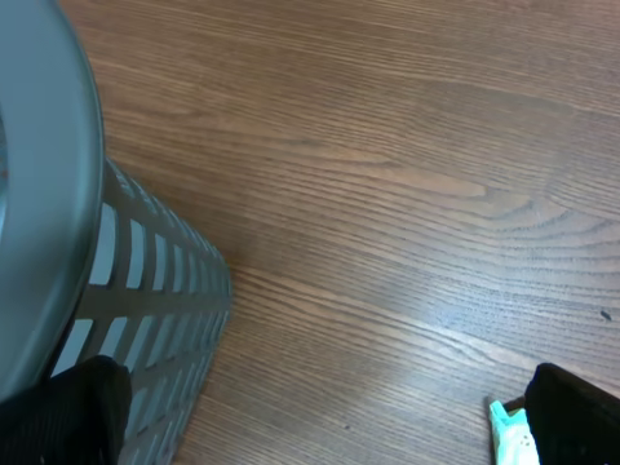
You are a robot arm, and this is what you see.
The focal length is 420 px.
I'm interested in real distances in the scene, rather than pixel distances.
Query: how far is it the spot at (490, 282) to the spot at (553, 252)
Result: About 57 mm.
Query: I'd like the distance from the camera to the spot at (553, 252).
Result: About 331 mm.
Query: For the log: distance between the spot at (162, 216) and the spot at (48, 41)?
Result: About 103 mm.
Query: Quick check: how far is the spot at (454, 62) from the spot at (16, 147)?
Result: About 368 mm.
